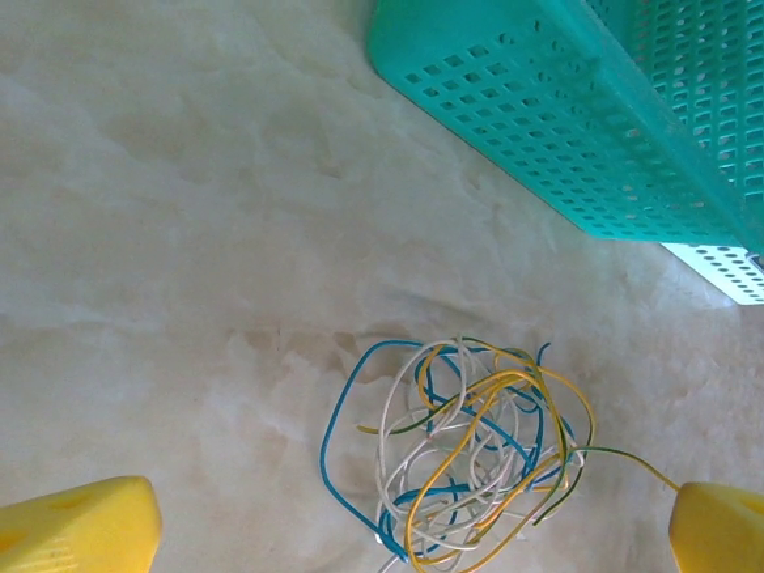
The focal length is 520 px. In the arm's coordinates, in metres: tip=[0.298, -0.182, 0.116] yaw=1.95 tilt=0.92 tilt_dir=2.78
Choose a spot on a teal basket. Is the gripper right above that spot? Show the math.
Teal basket: pixel (644, 114)
Spot straight below the gripper: (206, 459)
Gap right in the picture: about 0.092 m
Gap up in the picture: about 0.112 m
Picture right, in the arm's axes = (cos(yaw), sin(yaw)) = (cos(1.95), sin(1.95)) = (-0.370, 0.929)
Picture up, in the arm's axes = (-sin(yaw), cos(yaw)) = (-0.929, -0.370)
Move = gap right * picture right + gap up * picture up = 0.092 * (-0.370, 0.929) + 0.112 * (-0.929, -0.370) = (-0.138, 0.044) m
Goal = tip + move = (0.298, -0.182) + (-0.138, 0.044) = (0.160, -0.138) m
Length of the move = sqrt((-0.138)^2 + 0.044^2) = 0.145 m
Lined up (within 0.02 m)? 0.145 >= 0.02, so no
